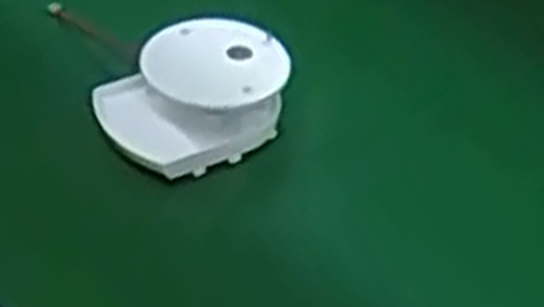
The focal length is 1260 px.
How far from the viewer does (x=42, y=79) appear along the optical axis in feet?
3.515

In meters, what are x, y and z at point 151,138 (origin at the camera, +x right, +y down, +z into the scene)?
(-0.051, -0.006, 0.537)

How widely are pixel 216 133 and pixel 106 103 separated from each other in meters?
0.052

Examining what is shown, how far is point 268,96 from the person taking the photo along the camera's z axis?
0.536 meters

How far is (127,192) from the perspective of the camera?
1.094 meters

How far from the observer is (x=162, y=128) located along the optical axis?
1.773 ft

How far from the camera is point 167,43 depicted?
549 mm

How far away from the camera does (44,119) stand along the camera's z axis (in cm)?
108.1

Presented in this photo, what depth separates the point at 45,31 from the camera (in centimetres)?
106.6

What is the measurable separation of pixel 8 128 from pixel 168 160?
59.0 centimetres

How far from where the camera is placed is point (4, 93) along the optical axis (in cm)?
107.7

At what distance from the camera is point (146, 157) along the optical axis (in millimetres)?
522

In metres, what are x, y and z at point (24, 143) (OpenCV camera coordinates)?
(-0.214, -0.009, 1.086)

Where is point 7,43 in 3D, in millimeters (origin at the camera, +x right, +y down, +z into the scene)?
(-227, -94, 1071)

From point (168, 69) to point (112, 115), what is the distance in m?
0.032
